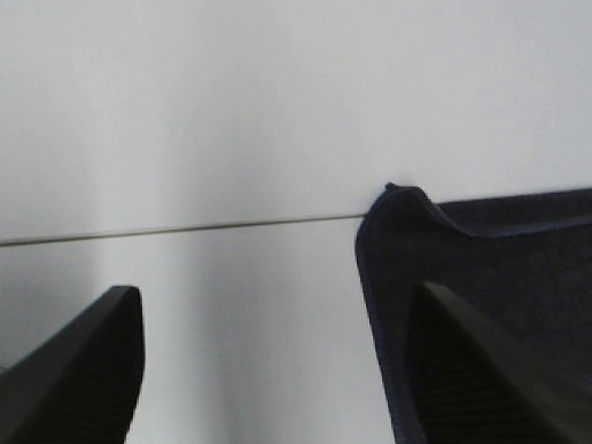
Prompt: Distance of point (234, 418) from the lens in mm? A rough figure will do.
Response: about 373 mm

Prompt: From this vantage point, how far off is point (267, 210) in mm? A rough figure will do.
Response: about 416 mm

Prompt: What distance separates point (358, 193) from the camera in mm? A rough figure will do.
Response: about 431 mm

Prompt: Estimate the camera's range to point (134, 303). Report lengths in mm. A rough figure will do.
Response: about 112 mm

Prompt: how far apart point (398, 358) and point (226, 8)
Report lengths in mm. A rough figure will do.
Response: about 305 mm

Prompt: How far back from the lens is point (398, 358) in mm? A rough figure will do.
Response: about 399 mm

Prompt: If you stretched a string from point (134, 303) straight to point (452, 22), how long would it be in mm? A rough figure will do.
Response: about 458 mm

